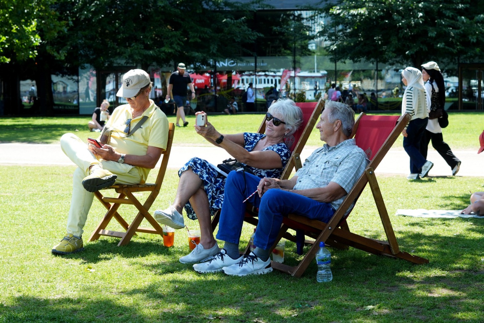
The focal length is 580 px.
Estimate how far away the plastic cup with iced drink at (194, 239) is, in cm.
500.4
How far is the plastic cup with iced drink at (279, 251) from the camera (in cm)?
463.3
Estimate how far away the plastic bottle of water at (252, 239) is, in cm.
448.4
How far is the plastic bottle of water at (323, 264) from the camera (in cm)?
410.2
